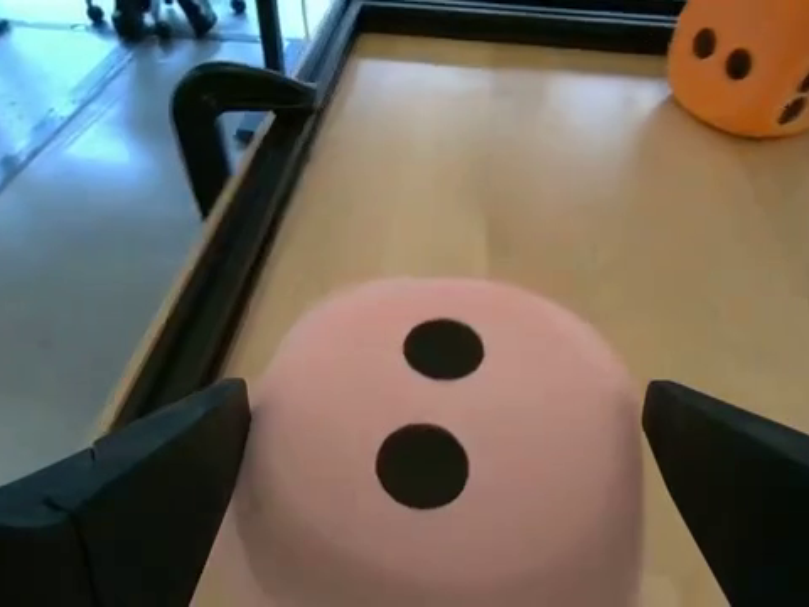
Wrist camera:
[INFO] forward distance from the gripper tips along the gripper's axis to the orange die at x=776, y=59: 233 mm
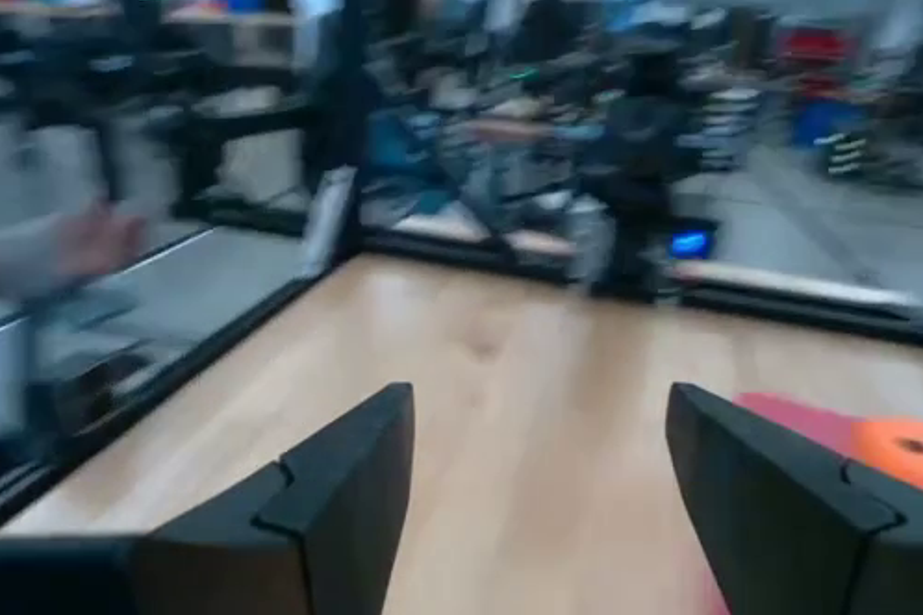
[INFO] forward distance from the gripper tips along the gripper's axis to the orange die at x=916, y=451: 213 mm
